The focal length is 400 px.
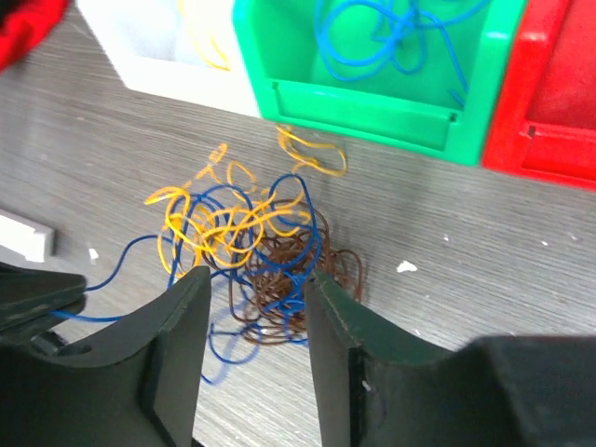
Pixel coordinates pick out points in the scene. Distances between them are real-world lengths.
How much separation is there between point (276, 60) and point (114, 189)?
0.206 metres

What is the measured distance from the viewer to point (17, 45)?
1.223 ft

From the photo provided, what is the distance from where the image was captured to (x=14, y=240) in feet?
1.250

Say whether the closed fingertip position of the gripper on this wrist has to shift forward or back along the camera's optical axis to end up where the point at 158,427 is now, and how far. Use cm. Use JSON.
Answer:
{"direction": "back", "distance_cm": 7.9}

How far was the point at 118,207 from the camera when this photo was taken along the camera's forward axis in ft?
1.121

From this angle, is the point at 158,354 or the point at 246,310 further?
the point at 246,310

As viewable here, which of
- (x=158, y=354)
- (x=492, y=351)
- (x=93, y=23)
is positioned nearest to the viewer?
(x=492, y=351)

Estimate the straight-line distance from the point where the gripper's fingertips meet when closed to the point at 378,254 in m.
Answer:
0.114

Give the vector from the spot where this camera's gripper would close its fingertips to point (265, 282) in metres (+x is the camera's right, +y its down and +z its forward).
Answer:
(-0.005, 0.018, 0.110)

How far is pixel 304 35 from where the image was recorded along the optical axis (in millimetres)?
233

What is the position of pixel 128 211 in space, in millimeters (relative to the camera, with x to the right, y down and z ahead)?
(-146, -10, 336)

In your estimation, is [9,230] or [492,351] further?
[9,230]

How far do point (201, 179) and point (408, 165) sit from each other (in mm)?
150

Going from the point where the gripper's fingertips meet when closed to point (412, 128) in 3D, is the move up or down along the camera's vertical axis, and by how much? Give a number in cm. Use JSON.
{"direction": "up", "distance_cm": 6.4}

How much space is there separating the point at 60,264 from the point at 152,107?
19.1 centimetres

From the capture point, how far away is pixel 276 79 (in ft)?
0.710

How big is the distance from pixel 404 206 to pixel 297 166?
7.3 centimetres

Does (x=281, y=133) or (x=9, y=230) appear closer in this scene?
(x=281, y=133)

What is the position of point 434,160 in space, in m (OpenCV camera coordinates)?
(0.074, -0.034, 0.228)

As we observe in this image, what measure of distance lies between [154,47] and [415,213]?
216 millimetres

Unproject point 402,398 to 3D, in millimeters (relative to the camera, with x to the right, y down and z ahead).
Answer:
(13, 22, 51)

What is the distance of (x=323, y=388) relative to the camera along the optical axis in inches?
3.75

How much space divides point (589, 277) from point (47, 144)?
17.53 inches

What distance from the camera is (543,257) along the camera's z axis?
20.8 centimetres

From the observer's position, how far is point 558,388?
34mm

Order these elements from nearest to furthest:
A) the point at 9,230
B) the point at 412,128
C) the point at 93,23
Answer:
the point at 412,128 < the point at 93,23 < the point at 9,230

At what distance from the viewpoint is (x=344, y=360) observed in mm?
72
